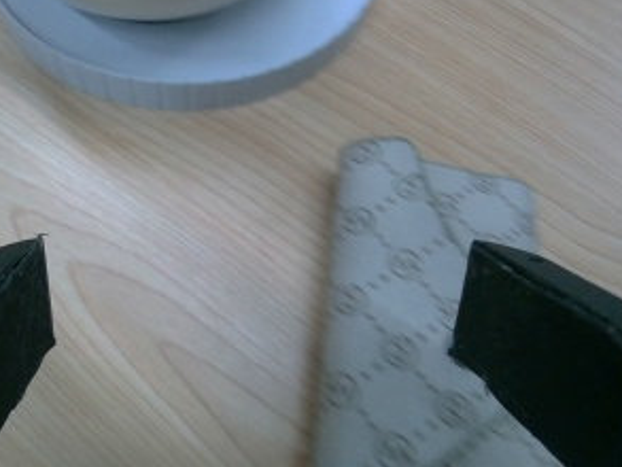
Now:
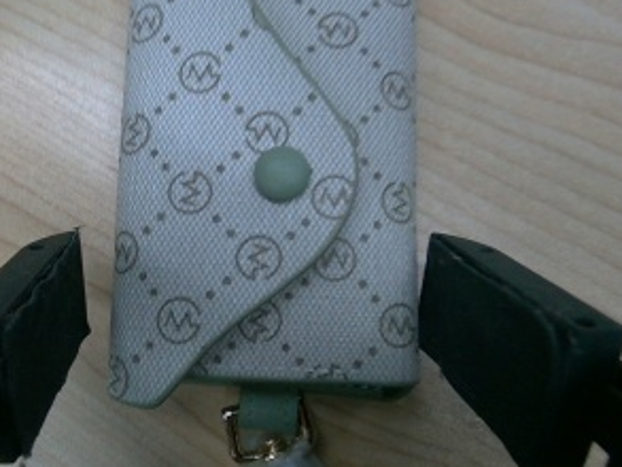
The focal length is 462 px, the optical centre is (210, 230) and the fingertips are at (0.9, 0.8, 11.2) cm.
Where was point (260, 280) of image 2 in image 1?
[458, 430]
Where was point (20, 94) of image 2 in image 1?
[228, 247]
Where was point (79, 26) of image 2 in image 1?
[279, 206]
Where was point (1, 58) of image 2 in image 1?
[214, 216]
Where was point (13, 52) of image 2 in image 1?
[225, 214]
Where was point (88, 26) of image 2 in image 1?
[286, 207]
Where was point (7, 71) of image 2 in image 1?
[218, 226]
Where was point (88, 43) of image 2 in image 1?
[285, 219]
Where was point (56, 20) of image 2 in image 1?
[260, 196]
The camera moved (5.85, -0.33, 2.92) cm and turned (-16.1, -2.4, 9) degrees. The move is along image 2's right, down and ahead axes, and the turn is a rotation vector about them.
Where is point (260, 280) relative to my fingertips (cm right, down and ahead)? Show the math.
Same point in image 1: (458, 430)
Lens distortion: small
Corrected for the turn = (458, 430) rotated by (16.1, 2.4, -9) degrees = (484, 253)
Parallax in x = 484 − 260 = 224 px
Pixels from centre = 484 − 210 = 274 px
Depth = (focal length × move right − pixels from centre × move ahead) ÷ parallax = (462 × 5.85 − 274 × 2.92) ÷ 224 = (2702.7 − 800.08) ÷ 224 = 1902.62 ÷ 224 = 8.5 cm
Right of the camera = (x − centre x) × depth ÷ focal length = (260 − 210) × 8.5 ÷ 462 = 0.9 cm
Down from the camera = (y − centre y) × depth ÷ focal length = (280 − 230) × 8.5 ÷ 462 = 0.9 cm
Offset = (right, down, depth) − fingertips = (0.9, 0.9, 8.5) − (0.9, 0.8, 11.2) = (0.0, 0.1, -2.7) cm
Between the fingers? maybe
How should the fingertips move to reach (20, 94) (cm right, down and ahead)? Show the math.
Same point in image 1: (228, 247)
Lens distortion: small
Corrected for the turn = (228, 247) rotated by (16.1, 2.4, -9) degrees = (240, 111)
Parallax in x = 240 − 20 = 220 px
Pixels from centre = 240 − 210 = 30 px
Depth = (focal length × move right − pixels from centre × move ahead) ÷ parallax = (462 × 5.85 − 30 × 2.92) ÷ 220 = (2702.7 − 87.6) ÷ 220 = 2615.1 ÷ 220 = 11.9 cm
Right of the camera = (x − centre x) × depth ÷ focal length = (20 − 210) × 11.9 ÷ 462 = -4.9 cm
Down from the camera = (y − centre y) × depth ÷ focal length = (94 − 230) × 11.9 ÷ 462 = -3.5 cm
Offset = (right, down, depth) − fingertips = (-4.9, -3.5, 11.9) − (0.9, 0.8, 11.2) = (-5.8, -4.3, 0.7) cm
Between the fingers? no
